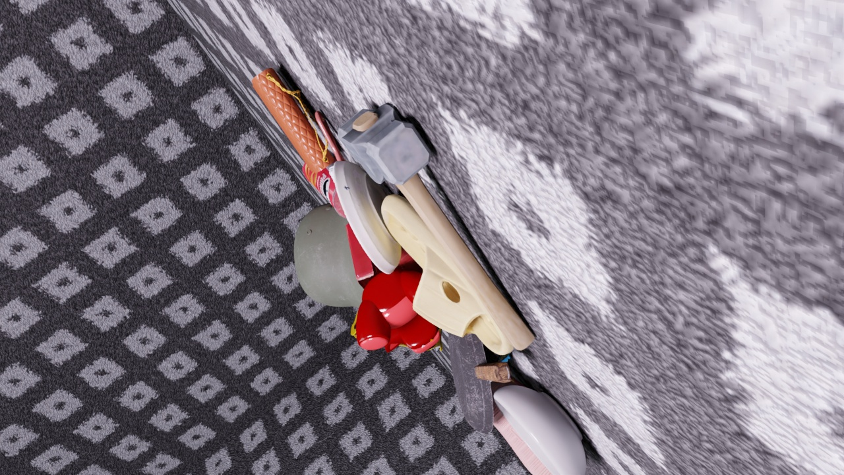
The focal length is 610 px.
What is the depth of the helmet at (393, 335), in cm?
135.8
